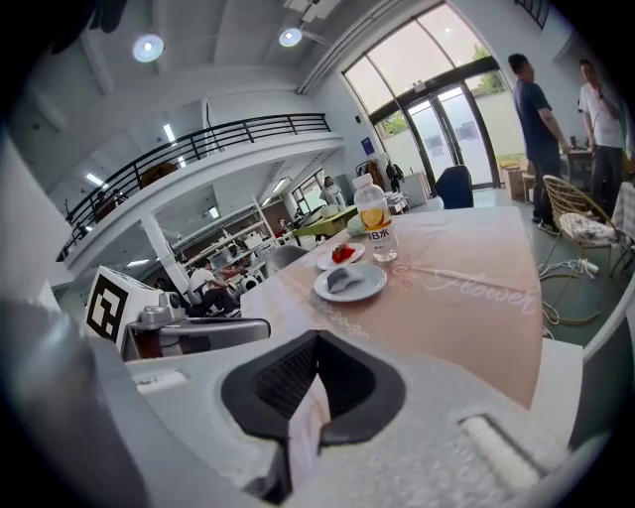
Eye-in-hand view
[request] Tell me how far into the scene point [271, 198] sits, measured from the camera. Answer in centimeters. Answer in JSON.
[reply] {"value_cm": 523.7}
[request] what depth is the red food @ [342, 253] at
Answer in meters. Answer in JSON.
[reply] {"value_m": 0.428}
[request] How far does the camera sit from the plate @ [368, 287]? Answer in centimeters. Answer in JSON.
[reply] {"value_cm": 27.2}
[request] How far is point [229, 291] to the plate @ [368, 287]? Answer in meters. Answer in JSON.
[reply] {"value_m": 2.707}
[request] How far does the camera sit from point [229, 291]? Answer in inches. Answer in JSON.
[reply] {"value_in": 92.1}
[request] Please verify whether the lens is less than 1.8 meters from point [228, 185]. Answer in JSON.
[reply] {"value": false}
